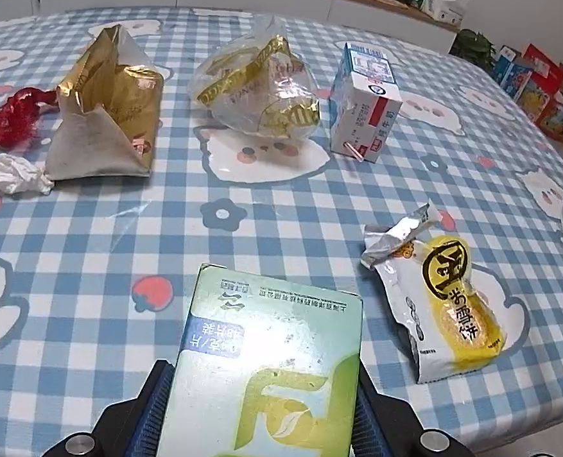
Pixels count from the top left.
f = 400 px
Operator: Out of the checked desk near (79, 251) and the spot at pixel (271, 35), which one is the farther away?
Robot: the spot at pixel (271, 35)
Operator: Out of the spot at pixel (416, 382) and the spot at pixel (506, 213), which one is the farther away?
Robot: the spot at pixel (506, 213)
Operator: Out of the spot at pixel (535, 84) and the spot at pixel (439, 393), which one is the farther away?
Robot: the spot at pixel (535, 84)
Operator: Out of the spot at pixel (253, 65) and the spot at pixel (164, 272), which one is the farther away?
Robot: the spot at pixel (253, 65)
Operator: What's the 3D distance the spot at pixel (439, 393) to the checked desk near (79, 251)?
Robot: 226mm
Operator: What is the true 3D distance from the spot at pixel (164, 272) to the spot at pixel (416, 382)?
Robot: 156mm
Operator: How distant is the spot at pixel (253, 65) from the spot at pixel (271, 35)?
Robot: 28mm
